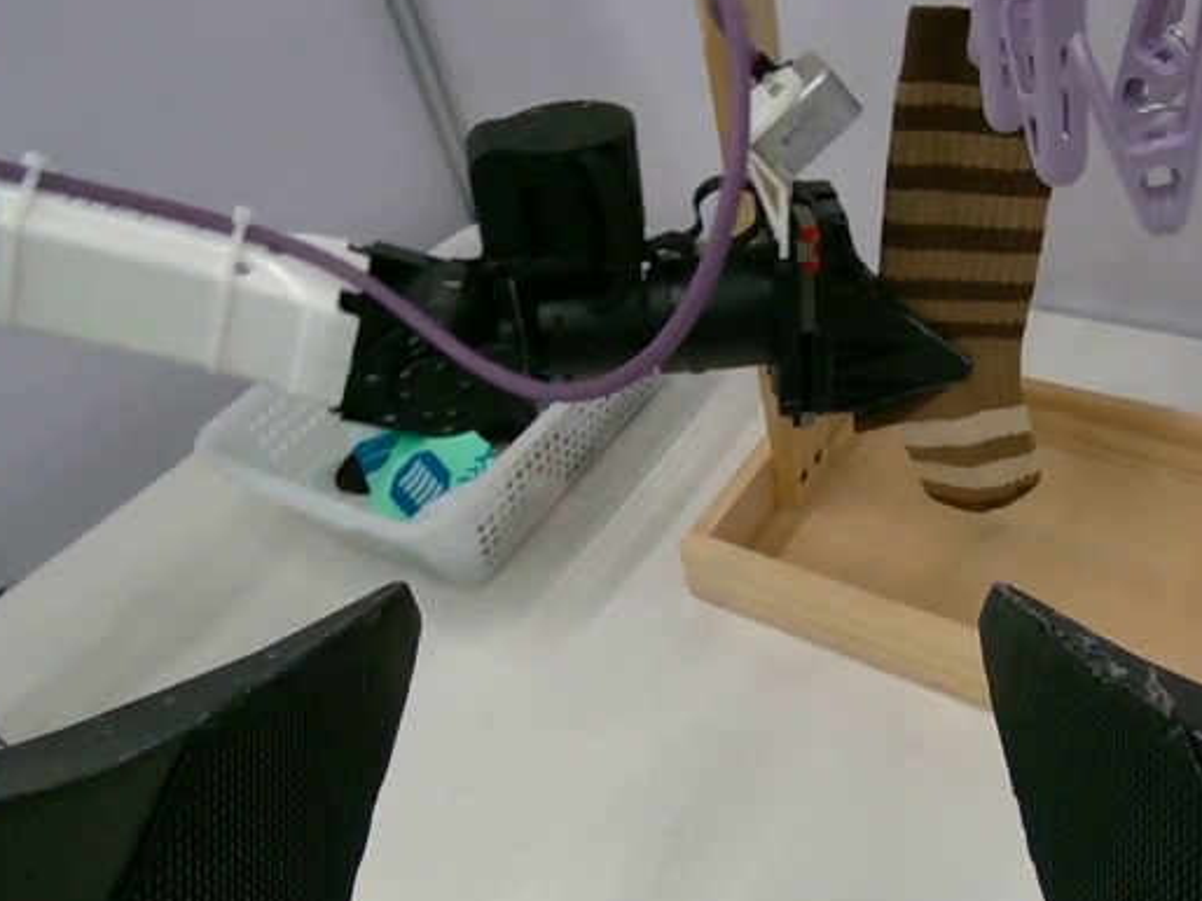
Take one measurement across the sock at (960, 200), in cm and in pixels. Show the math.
Actual size ≈ 24.6 cm
Endpoints: (951, 503), (967, 9)
Size in the image = √((967 - 951)² + (503 - 9)²) = 494 px
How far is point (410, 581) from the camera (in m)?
0.672
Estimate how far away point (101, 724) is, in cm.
9.0
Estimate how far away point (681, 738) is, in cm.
54.0
